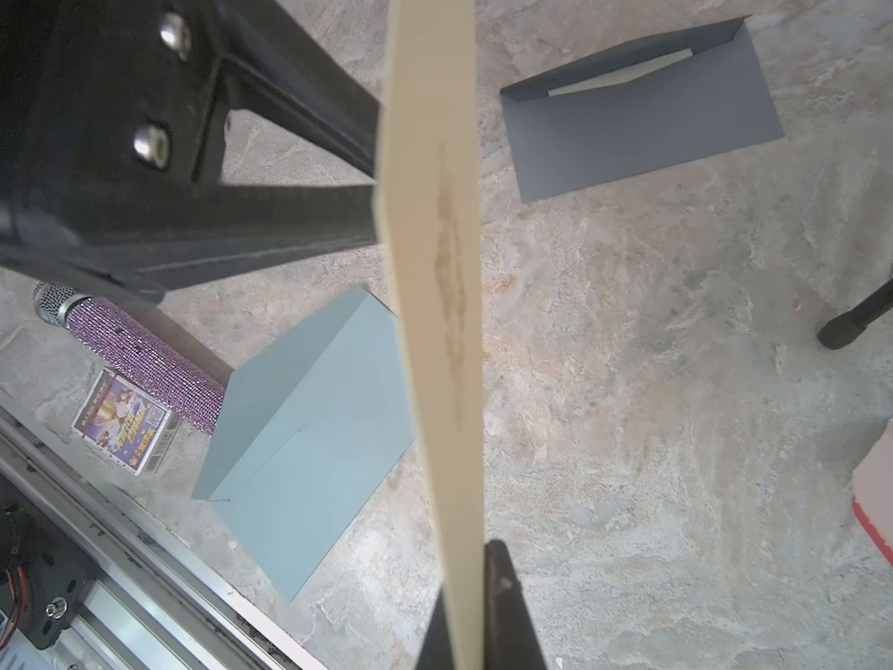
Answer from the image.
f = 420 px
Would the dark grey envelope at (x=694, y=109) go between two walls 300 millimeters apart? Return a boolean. True
